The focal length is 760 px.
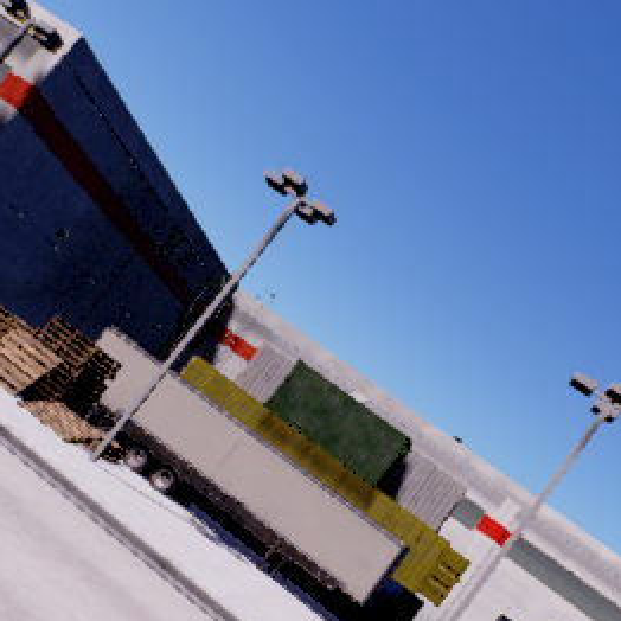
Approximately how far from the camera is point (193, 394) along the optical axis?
101 ft

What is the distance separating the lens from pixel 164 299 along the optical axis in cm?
4301

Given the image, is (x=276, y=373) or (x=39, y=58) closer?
(x=39, y=58)

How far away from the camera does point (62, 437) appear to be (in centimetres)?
2125

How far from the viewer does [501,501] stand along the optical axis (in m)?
41.9

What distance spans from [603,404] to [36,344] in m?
17.1

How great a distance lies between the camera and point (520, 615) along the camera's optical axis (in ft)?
129

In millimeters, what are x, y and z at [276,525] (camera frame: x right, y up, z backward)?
(-1315, -8376, -28244)

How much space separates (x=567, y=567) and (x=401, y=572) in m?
14.0

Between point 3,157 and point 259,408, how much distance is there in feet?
47.1

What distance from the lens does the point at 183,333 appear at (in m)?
46.7

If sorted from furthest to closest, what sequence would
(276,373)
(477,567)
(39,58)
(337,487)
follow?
(477,567) → (276,373) → (337,487) → (39,58)

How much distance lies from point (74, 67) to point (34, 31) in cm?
178

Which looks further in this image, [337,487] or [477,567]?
[477,567]

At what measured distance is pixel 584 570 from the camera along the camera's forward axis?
39777 mm

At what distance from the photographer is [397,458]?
35263 mm

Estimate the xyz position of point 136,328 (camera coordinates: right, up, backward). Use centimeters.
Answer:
(-940, -134, -4213)

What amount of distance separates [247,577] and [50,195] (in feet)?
59.3

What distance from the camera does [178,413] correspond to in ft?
100

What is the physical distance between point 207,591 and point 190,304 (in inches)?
1226

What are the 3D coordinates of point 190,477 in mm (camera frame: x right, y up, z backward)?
(-4223, -6056, -26381)

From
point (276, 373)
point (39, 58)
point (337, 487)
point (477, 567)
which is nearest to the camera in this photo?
point (39, 58)
